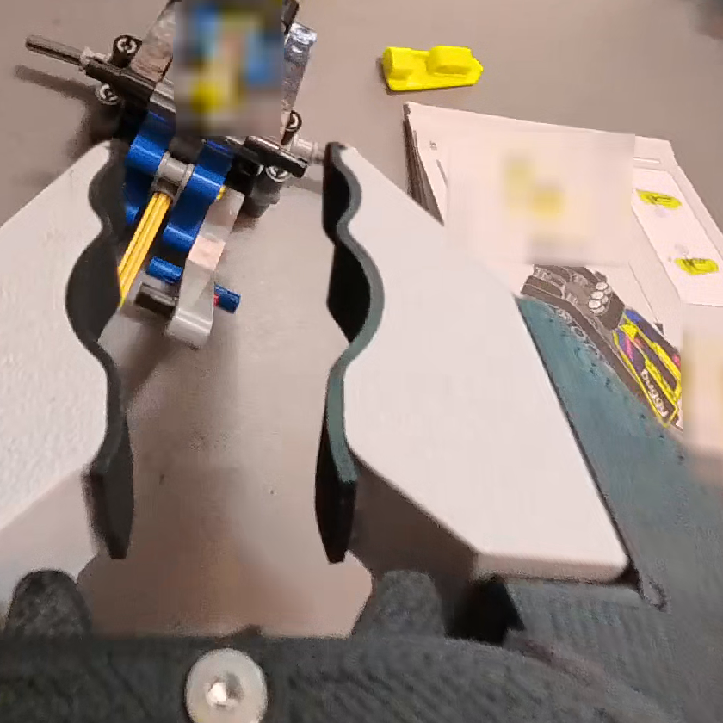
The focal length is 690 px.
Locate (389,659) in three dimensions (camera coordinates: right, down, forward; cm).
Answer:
(0.1, 2.1, 5.9)

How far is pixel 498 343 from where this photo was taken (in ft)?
0.30

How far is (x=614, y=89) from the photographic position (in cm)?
26.4

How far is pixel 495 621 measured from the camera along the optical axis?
73 millimetres

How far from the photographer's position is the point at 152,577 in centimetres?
16.8

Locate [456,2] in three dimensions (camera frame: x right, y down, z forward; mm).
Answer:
(35, -133, 245)

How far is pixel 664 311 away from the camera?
226 mm

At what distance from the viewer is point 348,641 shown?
61mm

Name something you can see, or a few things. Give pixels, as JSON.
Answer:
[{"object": "booklet", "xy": [561, 190]}]

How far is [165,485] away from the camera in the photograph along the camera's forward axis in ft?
0.56

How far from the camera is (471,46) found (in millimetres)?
242
